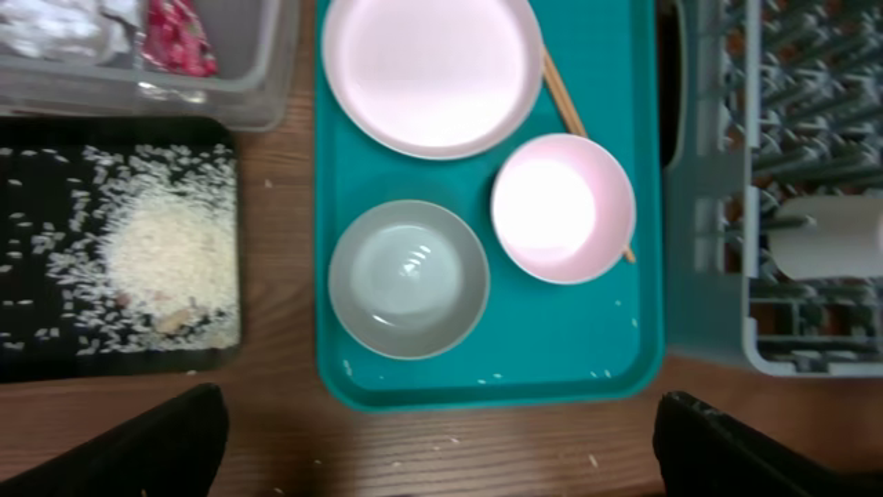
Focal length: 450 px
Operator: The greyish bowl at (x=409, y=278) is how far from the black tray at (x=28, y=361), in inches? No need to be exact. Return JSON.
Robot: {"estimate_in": 12}
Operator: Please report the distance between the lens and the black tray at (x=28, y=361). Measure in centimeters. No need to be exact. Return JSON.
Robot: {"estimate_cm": 34}
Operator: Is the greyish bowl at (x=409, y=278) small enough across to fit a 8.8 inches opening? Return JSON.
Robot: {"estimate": true}
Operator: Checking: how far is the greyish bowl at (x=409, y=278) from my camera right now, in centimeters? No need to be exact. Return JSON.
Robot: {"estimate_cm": 38}
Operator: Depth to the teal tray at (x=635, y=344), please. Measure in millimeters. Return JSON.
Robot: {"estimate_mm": 411}
